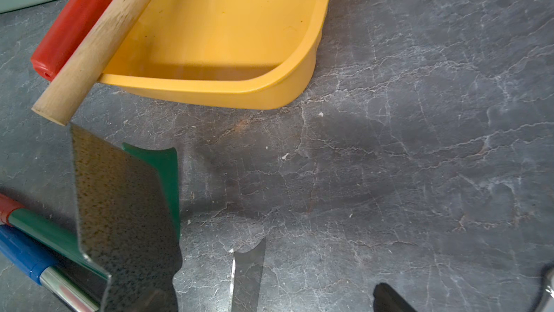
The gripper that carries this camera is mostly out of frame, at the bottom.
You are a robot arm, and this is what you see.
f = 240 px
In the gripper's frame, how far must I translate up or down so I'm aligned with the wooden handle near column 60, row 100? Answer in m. up 0.054 meters
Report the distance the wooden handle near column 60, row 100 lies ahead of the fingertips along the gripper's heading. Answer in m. 0.121 meters
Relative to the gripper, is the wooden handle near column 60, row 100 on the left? yes
